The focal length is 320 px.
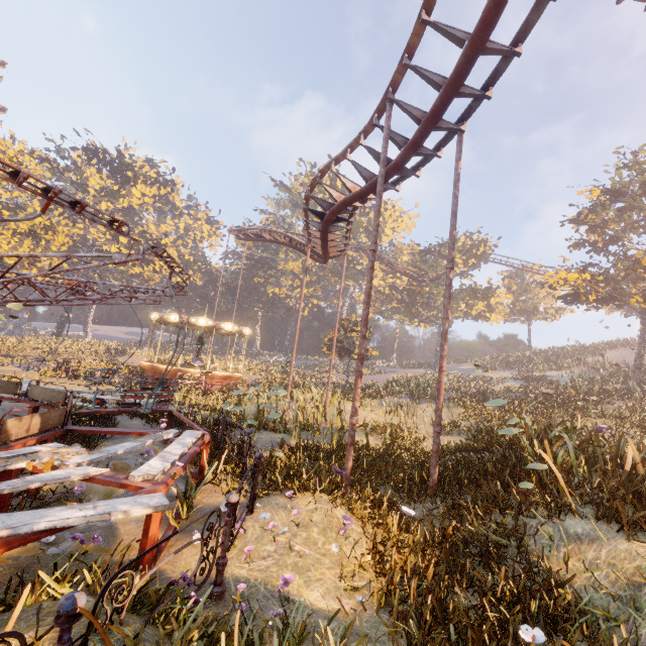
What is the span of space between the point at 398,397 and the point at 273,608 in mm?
19574

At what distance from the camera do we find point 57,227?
2955 centimetres

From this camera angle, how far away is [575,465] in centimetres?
626

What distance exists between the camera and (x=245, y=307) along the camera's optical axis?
6800cm

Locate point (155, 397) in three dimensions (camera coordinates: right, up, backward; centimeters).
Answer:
(-301, -134, -582)

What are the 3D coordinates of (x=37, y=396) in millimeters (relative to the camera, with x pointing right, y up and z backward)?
(-7159, -1837, -8109)

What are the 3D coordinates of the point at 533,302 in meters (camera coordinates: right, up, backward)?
(31.21, 3.07, -47.91)

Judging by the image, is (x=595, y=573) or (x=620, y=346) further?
(x=620, y=346)

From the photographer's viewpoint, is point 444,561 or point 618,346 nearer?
point 444,561

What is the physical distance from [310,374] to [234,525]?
36.1 m

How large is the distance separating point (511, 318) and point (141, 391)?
6082cm

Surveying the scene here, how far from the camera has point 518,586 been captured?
4.34 metres

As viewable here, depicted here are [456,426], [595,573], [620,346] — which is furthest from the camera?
[620,346]

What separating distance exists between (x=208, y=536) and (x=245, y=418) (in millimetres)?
9546

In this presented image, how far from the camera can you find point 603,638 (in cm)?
332

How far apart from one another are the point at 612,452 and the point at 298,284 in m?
55.1

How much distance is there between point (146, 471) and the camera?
437 centimetres

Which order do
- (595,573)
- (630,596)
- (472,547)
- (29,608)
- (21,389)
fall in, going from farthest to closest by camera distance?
(21,389), (472,547), (595,573), (630,596), (29,608)

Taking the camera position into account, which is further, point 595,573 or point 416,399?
point 416,399

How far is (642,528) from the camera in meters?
4.53

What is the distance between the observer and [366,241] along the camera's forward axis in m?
63.8

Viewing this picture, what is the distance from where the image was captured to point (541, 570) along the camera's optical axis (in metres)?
4.47

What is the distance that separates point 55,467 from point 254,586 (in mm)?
3057
